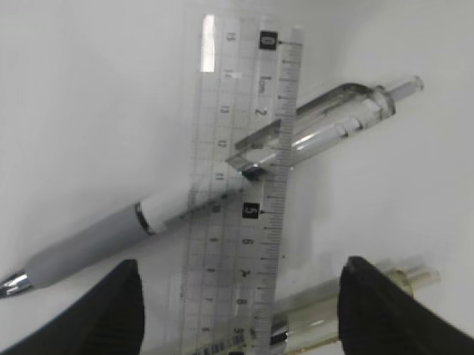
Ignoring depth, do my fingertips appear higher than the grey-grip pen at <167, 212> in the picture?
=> no
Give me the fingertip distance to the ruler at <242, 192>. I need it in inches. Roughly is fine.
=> 1
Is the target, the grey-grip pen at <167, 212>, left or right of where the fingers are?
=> left
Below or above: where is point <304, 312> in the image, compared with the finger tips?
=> below
